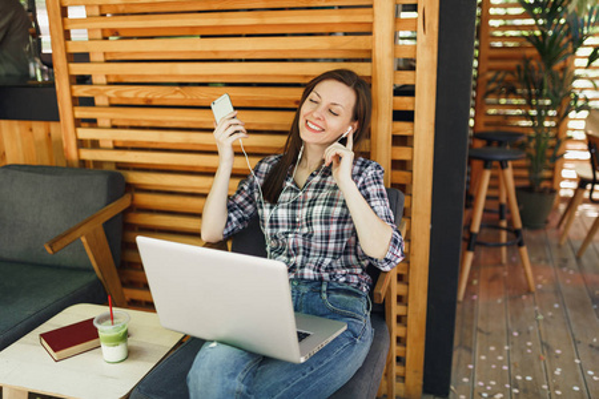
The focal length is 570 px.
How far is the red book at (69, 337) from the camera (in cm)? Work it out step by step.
Endpoints: (42, 347), (97, 329)
Real size ≈ 17.0 cm
Size in the image = √((97 − 42)² + (347 − 329)²) = 58 px
Depth = focal length × real size ÷ size in the image = 570 × 17.0 ÷ 58 = 167.1 cm
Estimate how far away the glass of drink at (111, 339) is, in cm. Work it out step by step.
Endpoints: (114, 309), (114, 363)
Real size ≈ 15.2 cm
Size in the image = 363 − 309 = 54 px
Depth = focal length × real size ÷ size in the image = 570 × 15.2 ÷ 54 = 160.4 cm
